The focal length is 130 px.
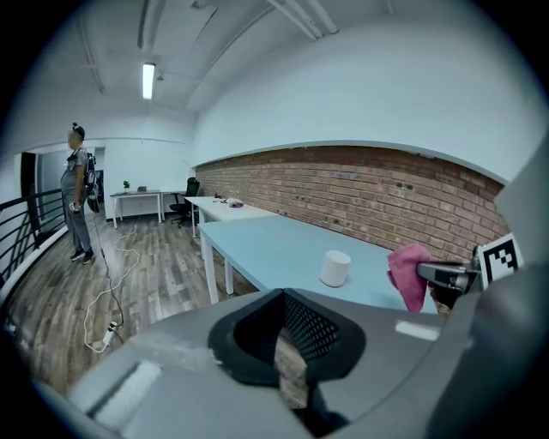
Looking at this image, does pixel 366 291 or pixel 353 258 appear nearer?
pixel 366 291

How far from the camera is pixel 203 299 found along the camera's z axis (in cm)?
98.1

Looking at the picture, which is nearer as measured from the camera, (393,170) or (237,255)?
(237,255)

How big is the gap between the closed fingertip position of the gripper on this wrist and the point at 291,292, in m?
0.012

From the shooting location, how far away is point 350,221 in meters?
0.877

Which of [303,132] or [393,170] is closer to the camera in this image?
[393,170]

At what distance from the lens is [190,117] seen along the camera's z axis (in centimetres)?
239.7

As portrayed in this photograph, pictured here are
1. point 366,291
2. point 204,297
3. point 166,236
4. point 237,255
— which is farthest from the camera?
point 166,236

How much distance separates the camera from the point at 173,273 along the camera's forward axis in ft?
3.883

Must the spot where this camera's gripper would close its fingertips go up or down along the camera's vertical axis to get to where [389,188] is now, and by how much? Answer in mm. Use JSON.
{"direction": "up", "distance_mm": 288}

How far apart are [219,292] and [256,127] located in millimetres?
1739

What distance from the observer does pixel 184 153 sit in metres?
2.636

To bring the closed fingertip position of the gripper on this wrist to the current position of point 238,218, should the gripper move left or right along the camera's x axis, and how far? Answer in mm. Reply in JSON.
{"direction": "left", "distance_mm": 323}

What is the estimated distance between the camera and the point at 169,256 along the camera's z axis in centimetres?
142.5

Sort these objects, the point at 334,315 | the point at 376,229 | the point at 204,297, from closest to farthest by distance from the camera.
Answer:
the point at 334,315 → the point at 376,229 → the point at 204,297

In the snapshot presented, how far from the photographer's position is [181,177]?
2762 millimetres

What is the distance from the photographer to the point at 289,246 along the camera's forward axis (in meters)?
0.624

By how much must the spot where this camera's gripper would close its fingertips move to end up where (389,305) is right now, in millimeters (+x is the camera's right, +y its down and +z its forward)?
(328, 194, 173)

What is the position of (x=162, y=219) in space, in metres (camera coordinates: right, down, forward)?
(-2.835, -0.132, 2.553)

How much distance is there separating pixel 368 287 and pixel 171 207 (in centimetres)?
330.7

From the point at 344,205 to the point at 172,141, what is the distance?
3911 mm

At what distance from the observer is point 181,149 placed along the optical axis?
2551 mm

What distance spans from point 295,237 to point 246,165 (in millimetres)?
1273

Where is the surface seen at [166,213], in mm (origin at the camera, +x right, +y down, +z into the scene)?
(-2843, -291, 2702)

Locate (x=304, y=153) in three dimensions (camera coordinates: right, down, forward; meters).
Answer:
(0.230, -0.615, 1.033)

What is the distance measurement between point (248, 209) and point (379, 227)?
3.882 ft

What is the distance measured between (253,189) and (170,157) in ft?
9.208
